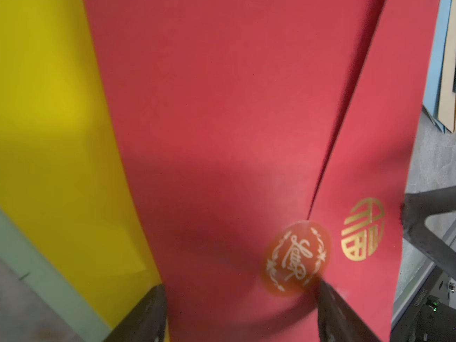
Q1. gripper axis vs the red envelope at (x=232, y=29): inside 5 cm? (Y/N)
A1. N

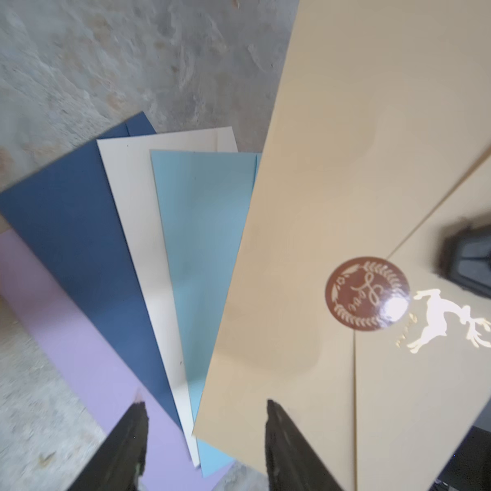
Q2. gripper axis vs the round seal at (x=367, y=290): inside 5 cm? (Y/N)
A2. N

